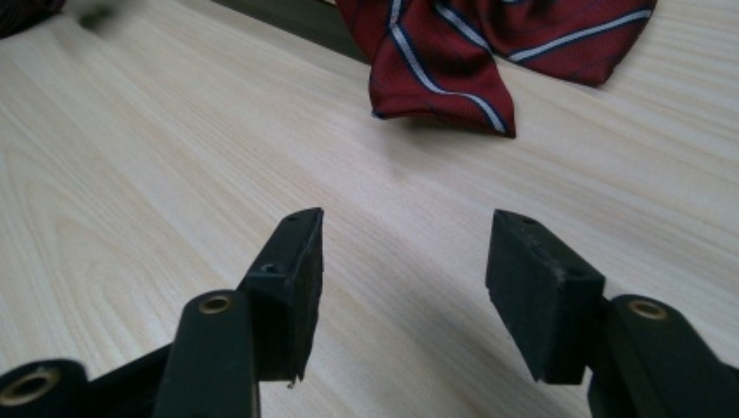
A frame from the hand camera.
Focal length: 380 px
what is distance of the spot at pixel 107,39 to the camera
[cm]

roughly 26.2 cm

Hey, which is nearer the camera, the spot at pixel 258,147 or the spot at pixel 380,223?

the spot at pixel 380,223

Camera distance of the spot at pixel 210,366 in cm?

roughly 5.4 cm

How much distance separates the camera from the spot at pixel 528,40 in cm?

roughly 17.5 cm

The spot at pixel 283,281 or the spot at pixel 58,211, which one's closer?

the spot at pixel 283,281

